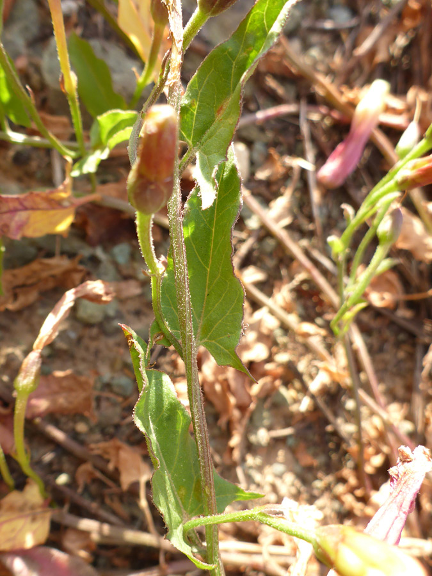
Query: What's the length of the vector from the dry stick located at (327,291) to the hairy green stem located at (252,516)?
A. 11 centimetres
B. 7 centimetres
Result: A.
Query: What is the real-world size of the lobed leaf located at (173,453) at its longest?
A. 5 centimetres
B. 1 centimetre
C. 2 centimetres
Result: A.
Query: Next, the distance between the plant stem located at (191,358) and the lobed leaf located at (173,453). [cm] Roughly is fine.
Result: 2 centimetres
